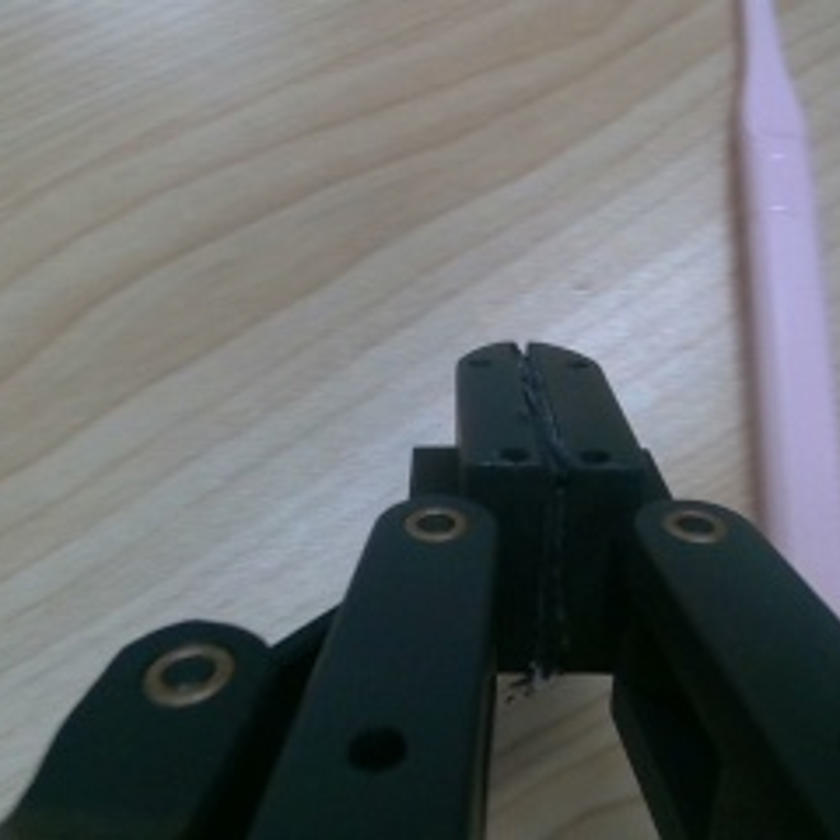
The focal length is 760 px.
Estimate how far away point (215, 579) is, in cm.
11.4
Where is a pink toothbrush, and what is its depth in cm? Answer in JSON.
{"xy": [803, 481], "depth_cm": 12.4}
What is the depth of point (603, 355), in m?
0.131
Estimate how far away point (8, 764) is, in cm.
10.4
